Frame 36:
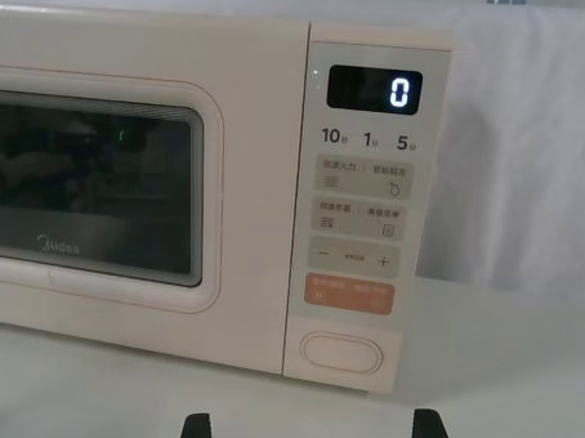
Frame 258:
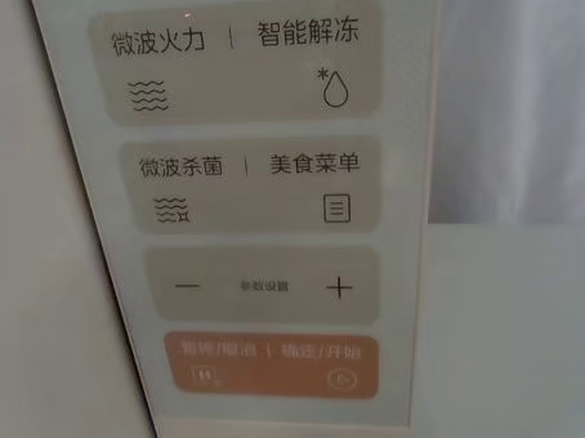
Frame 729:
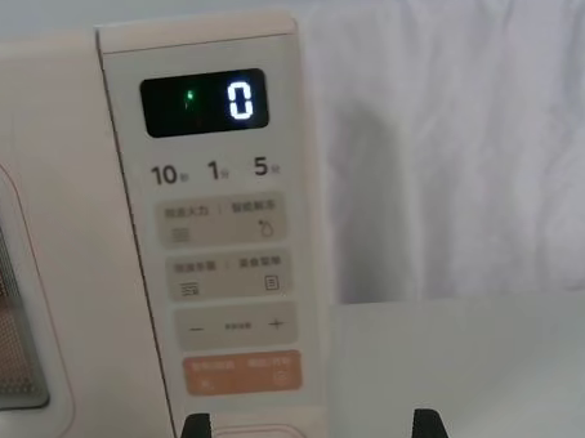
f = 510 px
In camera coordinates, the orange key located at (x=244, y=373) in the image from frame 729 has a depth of 25.2 cm.
